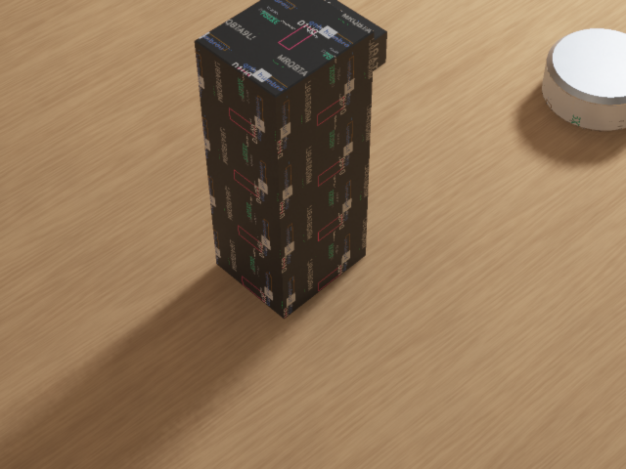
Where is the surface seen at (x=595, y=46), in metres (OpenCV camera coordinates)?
(0.214, -0.143, 0.974)

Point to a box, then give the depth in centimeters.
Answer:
(287, 146), 73.4 centimeters

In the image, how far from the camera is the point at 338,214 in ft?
2.703

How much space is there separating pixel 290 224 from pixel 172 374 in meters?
0.128

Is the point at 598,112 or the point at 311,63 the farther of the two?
the point at 598,112

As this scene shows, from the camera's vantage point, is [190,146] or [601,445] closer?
[601,445]

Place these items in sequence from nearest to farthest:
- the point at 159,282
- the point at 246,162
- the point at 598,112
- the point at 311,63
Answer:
the point at 311,63 < the point at 246,162 < the point at 159,282 < the point at 598,112

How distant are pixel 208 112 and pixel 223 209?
82 mm

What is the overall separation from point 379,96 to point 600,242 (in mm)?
211

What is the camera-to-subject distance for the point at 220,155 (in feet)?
2.577

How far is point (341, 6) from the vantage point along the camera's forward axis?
1.010 m

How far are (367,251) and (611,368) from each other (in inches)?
7.21

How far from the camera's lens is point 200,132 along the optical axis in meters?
0.966

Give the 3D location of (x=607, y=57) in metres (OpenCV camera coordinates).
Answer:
(0.222, -0.134, 0.966)

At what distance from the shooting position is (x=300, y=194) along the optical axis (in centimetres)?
77.5

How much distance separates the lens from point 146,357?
0.831m

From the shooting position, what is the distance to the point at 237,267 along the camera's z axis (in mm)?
858

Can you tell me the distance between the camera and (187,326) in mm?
847
